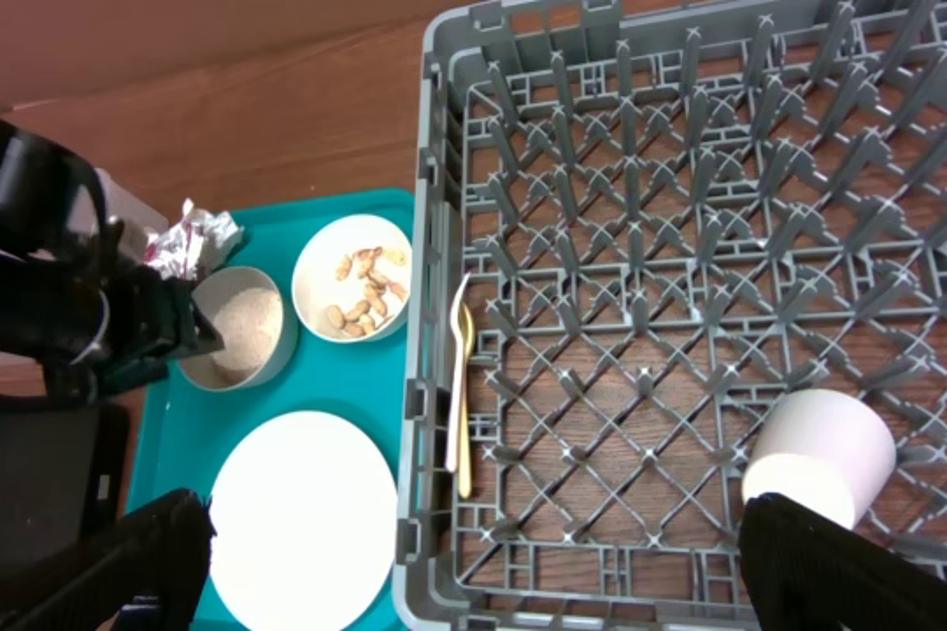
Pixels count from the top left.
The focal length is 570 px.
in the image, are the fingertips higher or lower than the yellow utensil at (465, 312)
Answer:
Lower.
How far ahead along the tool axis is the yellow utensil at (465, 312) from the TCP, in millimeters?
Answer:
355 mm.
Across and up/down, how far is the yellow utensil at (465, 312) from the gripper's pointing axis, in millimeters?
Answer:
9 mm left / 124 mm down.
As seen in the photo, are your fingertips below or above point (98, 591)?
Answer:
Above.
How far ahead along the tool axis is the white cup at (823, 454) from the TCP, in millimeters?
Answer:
179 mm.
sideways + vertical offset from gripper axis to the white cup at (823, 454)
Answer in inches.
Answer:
7.5 in right / 5.0 in down.
